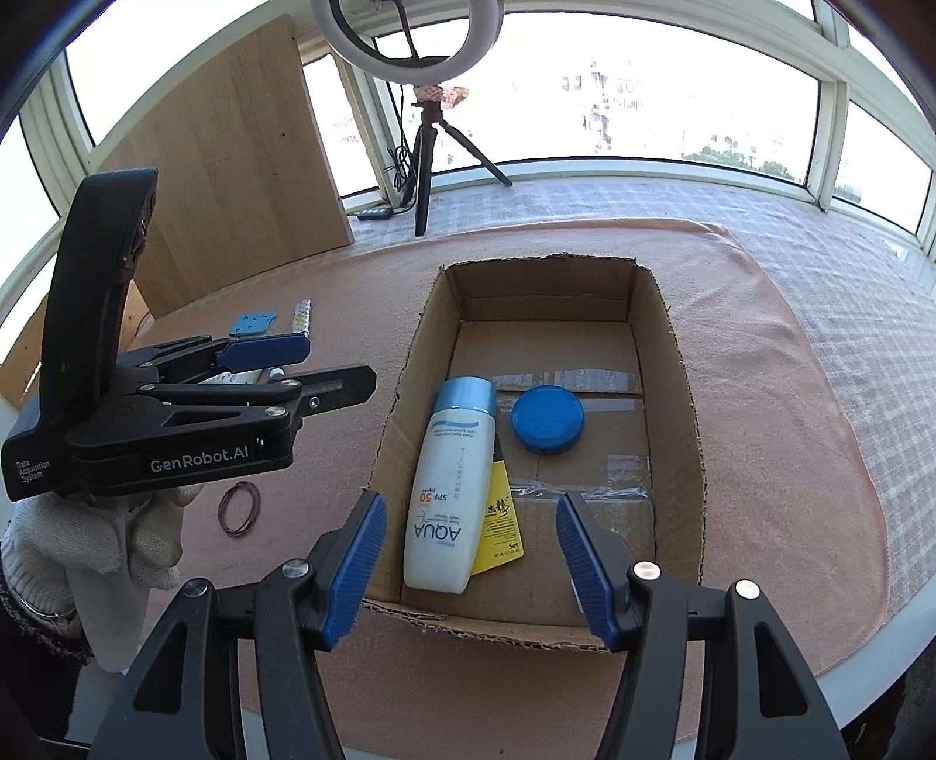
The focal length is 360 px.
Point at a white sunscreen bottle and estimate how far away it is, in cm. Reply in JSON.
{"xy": [453, 470], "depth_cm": 21.1}
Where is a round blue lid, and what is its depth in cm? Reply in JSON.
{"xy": [547, 418], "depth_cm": 23.9}
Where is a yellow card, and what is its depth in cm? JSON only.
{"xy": [498, 545], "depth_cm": 20.4}
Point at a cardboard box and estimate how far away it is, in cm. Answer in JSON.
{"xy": [586, 325], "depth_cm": 29.4}
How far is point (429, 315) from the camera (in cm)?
25.9
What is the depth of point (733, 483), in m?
0.200
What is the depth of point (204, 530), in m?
0.257
